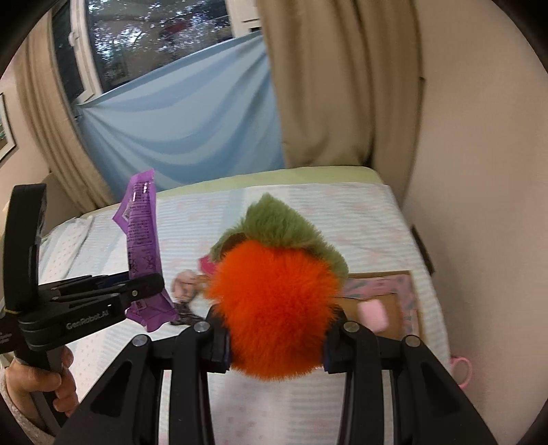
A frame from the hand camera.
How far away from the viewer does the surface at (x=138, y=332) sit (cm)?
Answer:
44.2cm
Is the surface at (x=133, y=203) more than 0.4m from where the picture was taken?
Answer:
No
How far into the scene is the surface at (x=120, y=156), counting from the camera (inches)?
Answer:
36.9in
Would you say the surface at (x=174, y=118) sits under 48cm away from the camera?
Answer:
No
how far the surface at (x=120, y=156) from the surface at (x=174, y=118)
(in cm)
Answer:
45.6cm
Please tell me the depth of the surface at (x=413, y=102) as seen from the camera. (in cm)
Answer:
52.0cm
